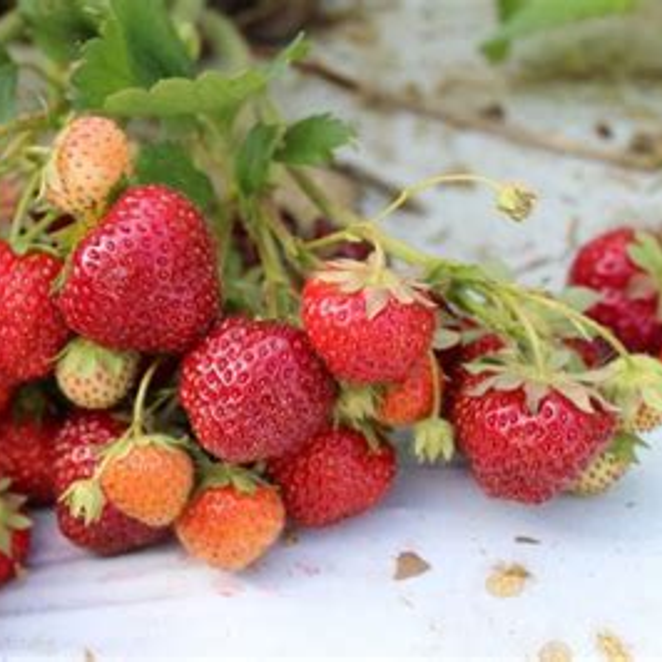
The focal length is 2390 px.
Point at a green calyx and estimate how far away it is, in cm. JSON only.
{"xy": [374, 282], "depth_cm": 52.4}
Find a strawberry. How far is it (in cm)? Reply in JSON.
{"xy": [145, 275], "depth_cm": 52.5}
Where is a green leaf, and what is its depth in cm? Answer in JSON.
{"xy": [202, 90], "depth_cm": 56.4}
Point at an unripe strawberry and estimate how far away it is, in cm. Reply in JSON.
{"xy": [88, 165], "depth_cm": 53.8}
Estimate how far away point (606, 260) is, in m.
0.642
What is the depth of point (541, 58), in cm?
79.5
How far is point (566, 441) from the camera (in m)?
0.532
